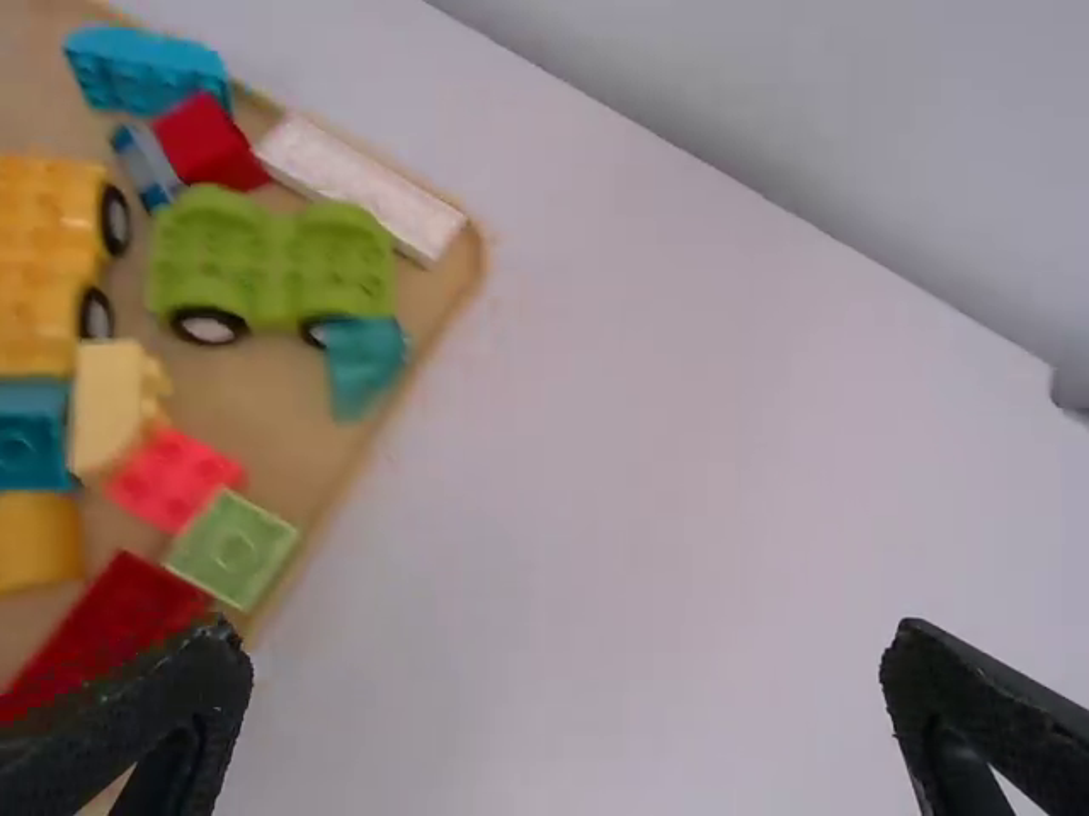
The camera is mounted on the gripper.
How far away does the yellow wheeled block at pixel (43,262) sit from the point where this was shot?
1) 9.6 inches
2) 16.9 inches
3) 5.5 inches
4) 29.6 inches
1)
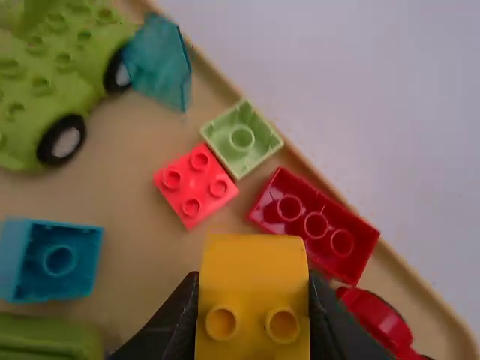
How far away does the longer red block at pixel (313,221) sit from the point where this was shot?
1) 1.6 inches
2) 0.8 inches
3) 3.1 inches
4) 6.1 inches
4)
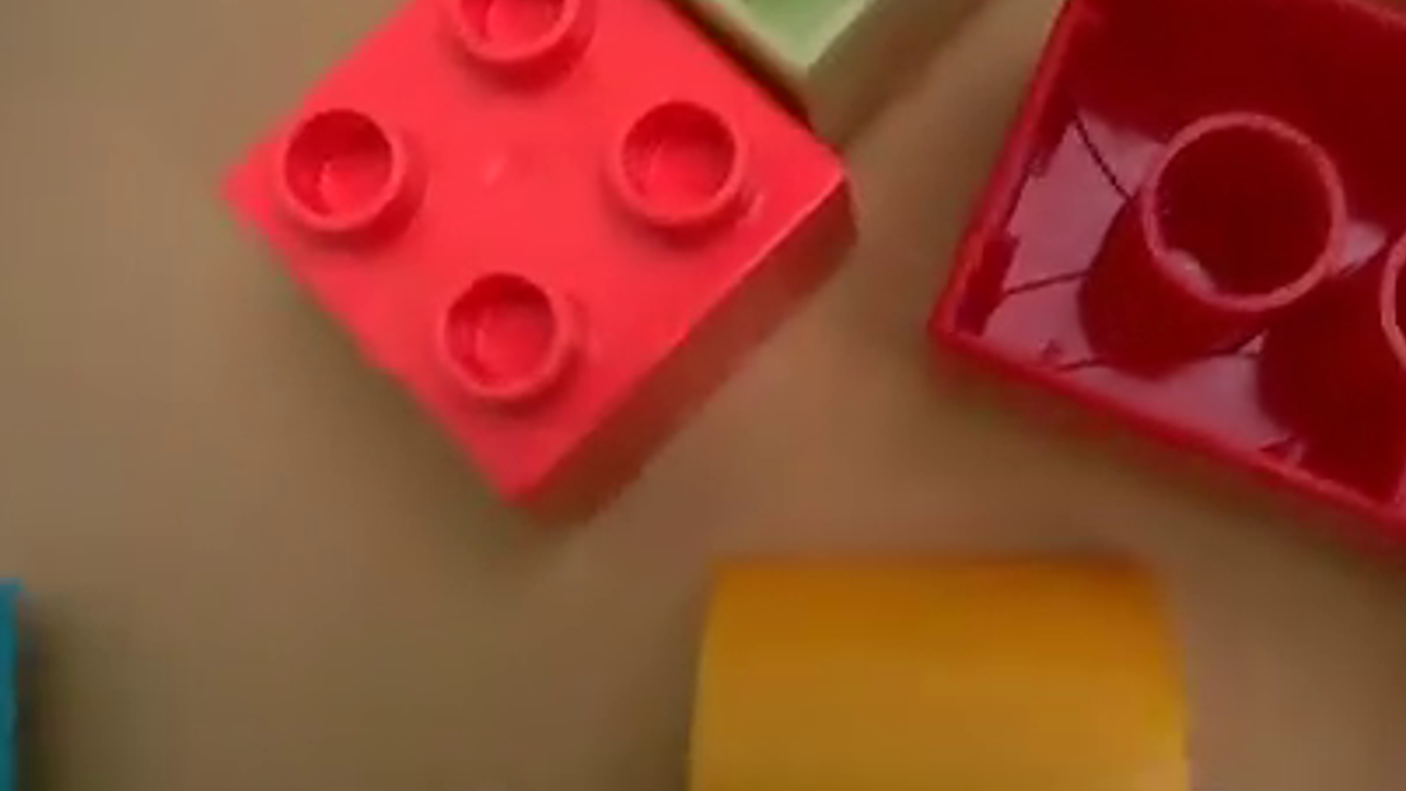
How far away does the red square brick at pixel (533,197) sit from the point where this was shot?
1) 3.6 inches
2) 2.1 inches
1)
